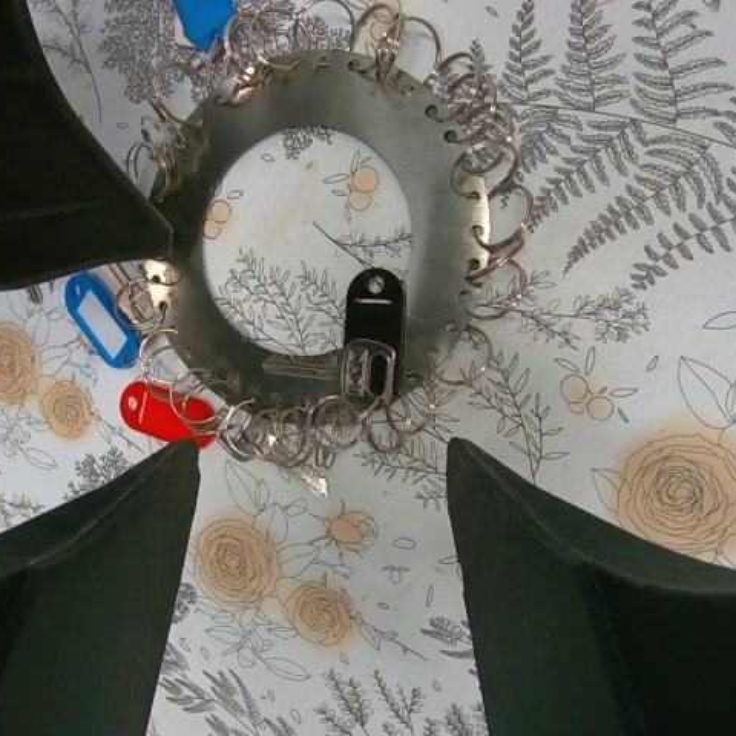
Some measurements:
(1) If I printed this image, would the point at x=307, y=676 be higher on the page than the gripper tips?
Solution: no
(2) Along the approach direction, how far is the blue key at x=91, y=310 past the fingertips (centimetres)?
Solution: 11.1 cm
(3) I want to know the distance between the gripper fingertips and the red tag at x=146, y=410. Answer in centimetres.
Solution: 13.6 cm
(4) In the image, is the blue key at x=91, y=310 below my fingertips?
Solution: no
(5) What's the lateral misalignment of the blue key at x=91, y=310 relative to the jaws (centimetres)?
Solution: 10.3 cm to the left
